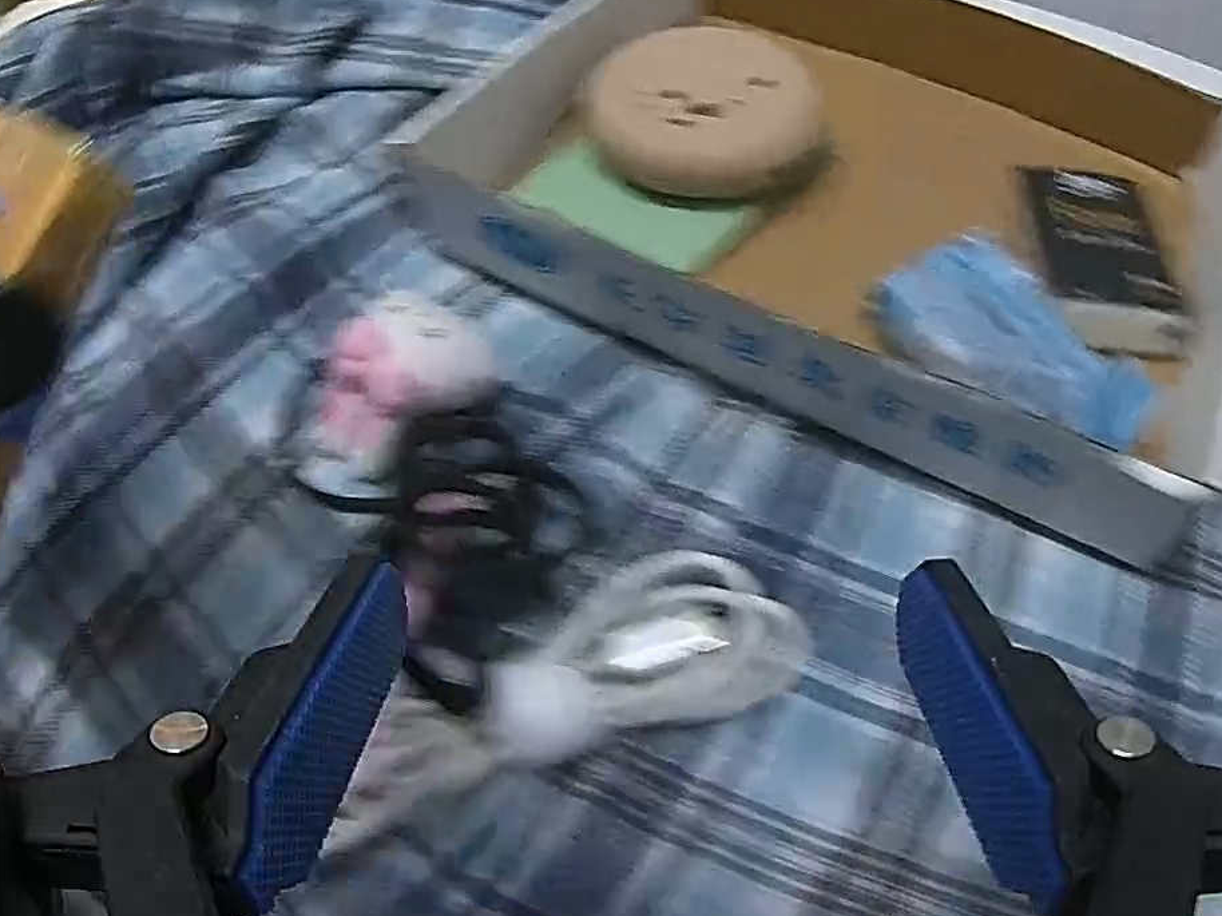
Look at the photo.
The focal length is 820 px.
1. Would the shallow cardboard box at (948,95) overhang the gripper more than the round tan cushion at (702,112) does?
Yes
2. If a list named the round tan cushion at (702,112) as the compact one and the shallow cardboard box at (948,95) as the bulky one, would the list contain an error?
No
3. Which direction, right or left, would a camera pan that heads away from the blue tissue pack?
Left
